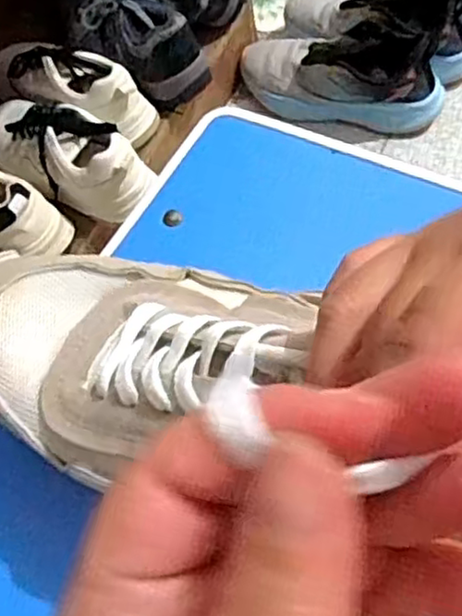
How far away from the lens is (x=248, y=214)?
374 millimetres

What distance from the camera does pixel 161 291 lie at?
28.0 cm

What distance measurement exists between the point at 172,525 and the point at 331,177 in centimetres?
28.1

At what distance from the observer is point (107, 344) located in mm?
270

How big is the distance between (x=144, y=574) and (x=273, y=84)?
900 millimetres

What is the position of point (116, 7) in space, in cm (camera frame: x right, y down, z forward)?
(-14.2, -37.2, 83.0)

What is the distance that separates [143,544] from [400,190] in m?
0.281

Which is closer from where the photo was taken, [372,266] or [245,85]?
[372,266]

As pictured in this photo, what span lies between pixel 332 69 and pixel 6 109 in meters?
0.418

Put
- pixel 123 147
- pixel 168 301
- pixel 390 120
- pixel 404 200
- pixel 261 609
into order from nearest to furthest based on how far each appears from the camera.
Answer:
pixel 261 609, pixel 168 301, pixel 404 200, pixel 123 147, pixel 390 120

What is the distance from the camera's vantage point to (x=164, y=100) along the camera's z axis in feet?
2.802

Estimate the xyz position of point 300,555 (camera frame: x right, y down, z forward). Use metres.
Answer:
(0.010, 0.035, 0.100)

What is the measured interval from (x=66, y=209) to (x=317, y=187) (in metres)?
0.501

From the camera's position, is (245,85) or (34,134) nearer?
(34,134)

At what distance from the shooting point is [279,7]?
1.083m

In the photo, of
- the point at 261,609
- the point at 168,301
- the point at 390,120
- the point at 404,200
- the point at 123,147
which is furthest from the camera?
the point at 390,120

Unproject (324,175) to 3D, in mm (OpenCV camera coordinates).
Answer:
(51, -72, 371)

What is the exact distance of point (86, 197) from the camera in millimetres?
761

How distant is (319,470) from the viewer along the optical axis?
102 millimetres

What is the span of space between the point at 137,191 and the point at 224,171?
15.76 inches

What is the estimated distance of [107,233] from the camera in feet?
2.666

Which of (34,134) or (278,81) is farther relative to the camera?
(278,81)

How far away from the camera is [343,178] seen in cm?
36.7
